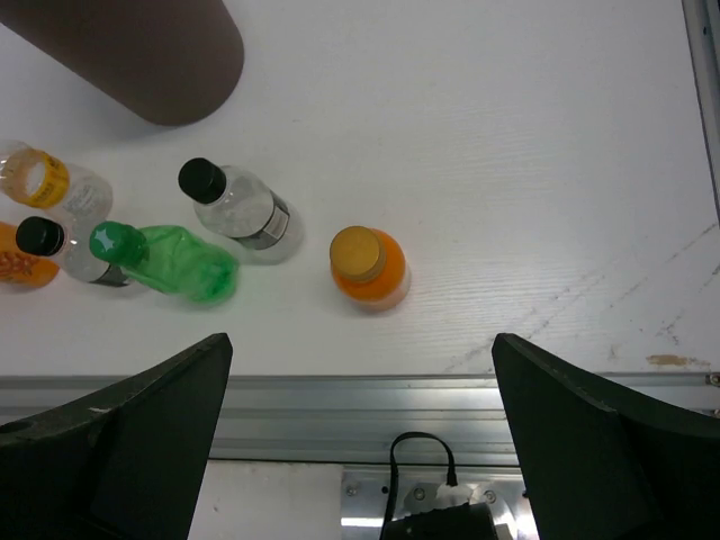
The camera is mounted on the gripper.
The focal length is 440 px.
Prompt: Should a gripper that must stay clear of the orange bottle @ [368, 267] avoid moving left from the green bottle @ [163, 258], as seen by the camera?
Response: No

Prompt: The arm must reach the green bottle @ [163, 258], starting from the yellow cap @ [356, 248]; which direction across the image is that, right or left?
Response: Left

